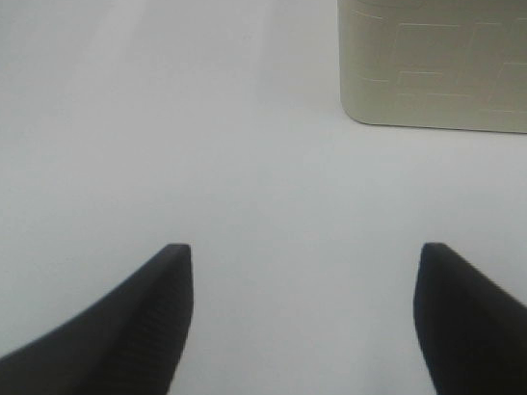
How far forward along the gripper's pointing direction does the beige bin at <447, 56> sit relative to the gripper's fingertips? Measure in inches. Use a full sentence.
The along-axis distance from the fingertips to the beige bin at <447, 56> works out to 11.4 inches.
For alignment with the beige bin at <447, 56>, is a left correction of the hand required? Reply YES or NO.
NO.
